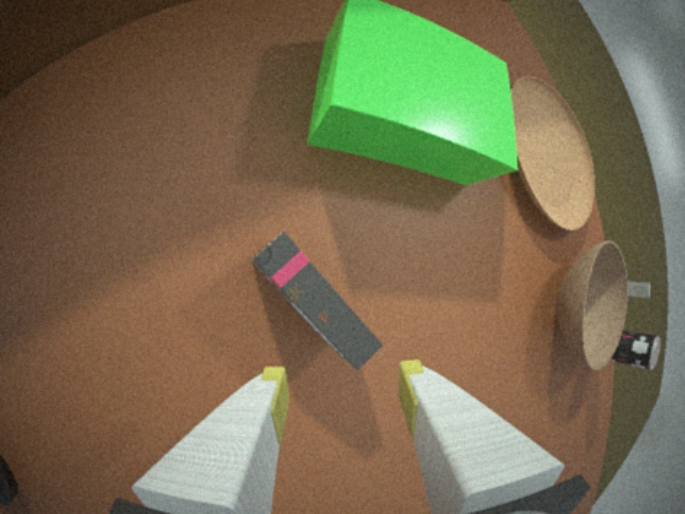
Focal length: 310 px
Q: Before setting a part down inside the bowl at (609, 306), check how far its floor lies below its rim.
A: 0.07m
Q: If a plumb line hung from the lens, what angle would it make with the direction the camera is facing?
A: 18 deg
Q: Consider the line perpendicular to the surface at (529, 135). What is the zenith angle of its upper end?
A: 0 deg
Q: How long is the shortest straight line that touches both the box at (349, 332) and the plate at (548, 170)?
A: 0.25m
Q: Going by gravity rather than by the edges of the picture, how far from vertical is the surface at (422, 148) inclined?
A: 0 deg
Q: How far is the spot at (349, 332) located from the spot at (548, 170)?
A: 0.37m
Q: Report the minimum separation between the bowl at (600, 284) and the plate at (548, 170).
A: 0.03m
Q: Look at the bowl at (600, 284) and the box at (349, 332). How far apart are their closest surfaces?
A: 0.27m
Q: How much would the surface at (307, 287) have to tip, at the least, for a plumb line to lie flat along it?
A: 90 deg
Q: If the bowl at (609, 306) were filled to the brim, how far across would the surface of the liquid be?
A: 0.17m
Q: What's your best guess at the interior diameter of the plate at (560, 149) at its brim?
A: 0.22m
